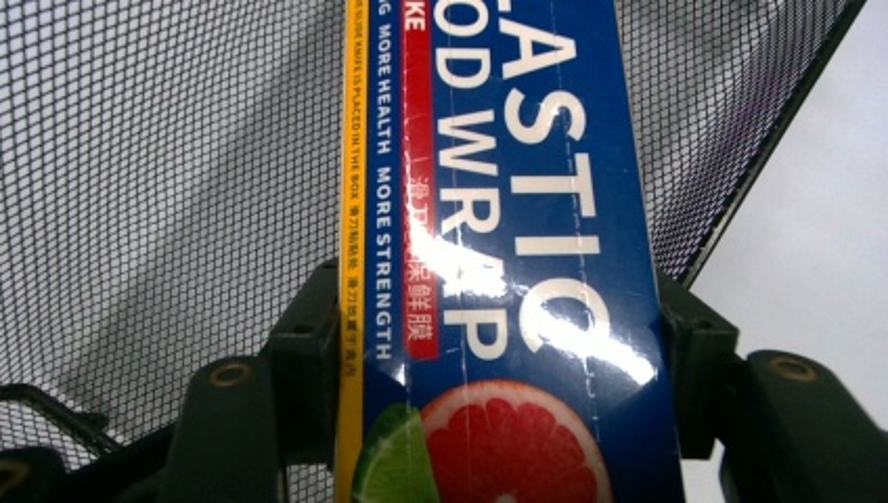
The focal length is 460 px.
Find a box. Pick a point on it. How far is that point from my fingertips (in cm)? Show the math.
Where the fingertips would meet: at (479, 277), depth ≈ 11.2 cm
Box: at (503, 392), depth ≈ 6.6 cm
Ahead = object depth - fingertip depth = 6.6 - 11.2 = -4.6 cm
Right of the fingertips ≈ 0.0 cm
Down from the fingertips ≈ 1.4 cm
Total distance = sqrt(ahead^2 + right^2 + down^2) = sqrt((-4.6)^2 + 0.0^2 + 1.4^2) = 4.8 cm
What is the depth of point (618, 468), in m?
0.064
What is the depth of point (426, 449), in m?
0.064
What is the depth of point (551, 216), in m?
0.074
